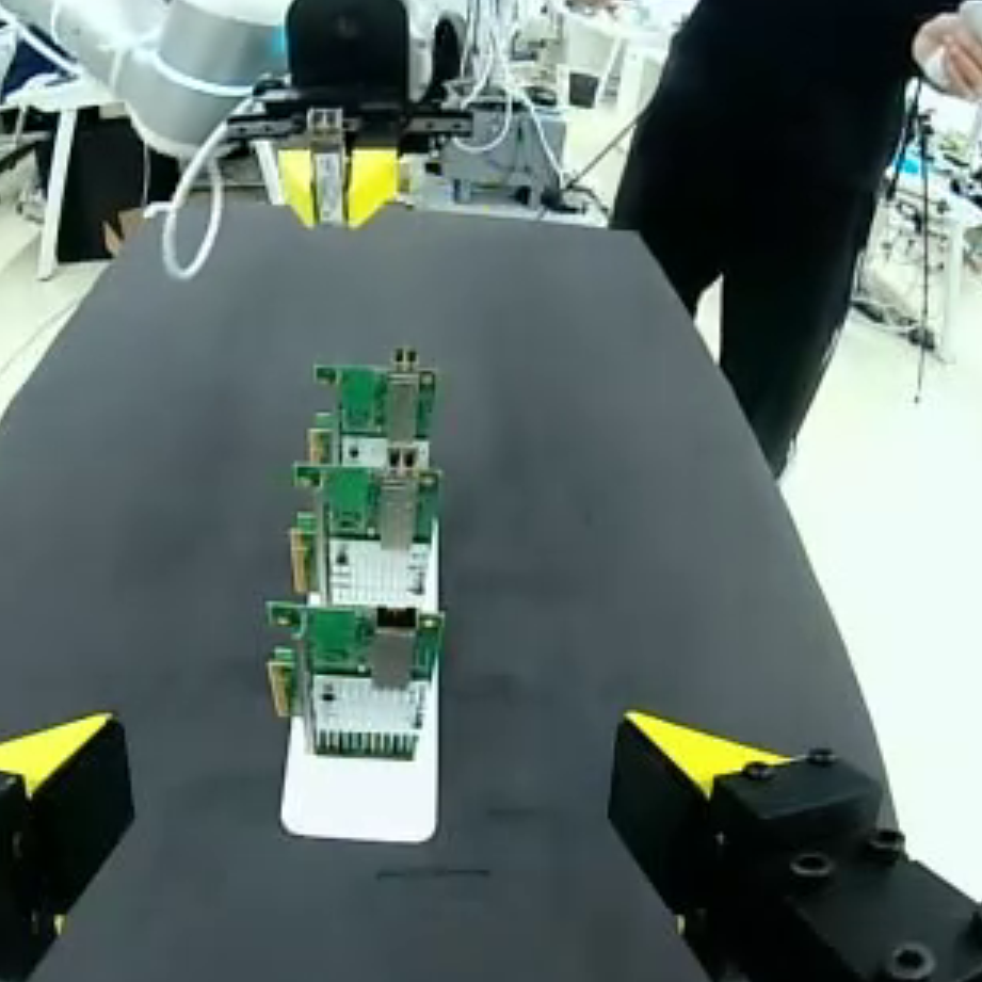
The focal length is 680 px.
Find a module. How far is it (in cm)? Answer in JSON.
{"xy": [356, 670], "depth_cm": 25.9}
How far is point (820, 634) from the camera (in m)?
0.40
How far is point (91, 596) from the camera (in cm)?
41.1
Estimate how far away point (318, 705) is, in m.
0.28
